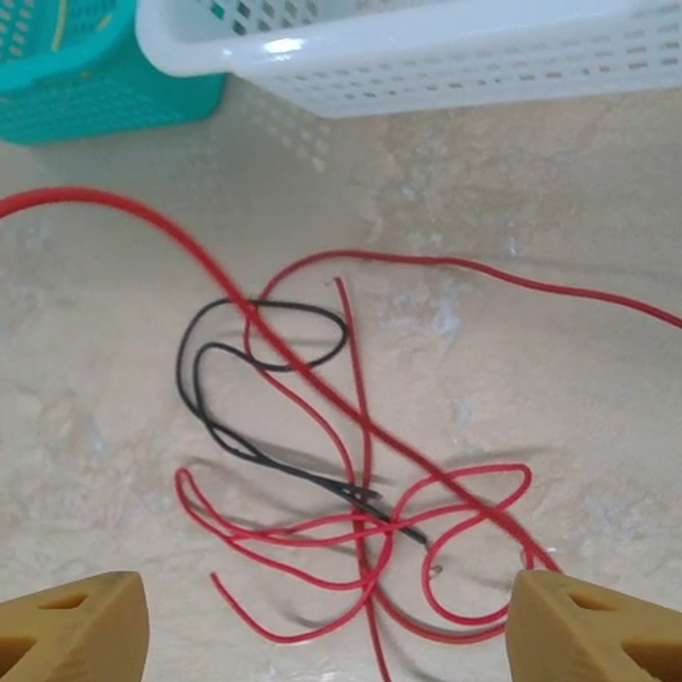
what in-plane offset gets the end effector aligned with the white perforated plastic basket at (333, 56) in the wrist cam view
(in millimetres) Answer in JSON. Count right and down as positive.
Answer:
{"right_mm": 0, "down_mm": -75}
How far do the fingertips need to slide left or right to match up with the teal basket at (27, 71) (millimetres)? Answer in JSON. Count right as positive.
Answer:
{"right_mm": -151}
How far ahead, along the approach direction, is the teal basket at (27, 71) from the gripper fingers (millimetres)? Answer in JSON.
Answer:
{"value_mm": 270}
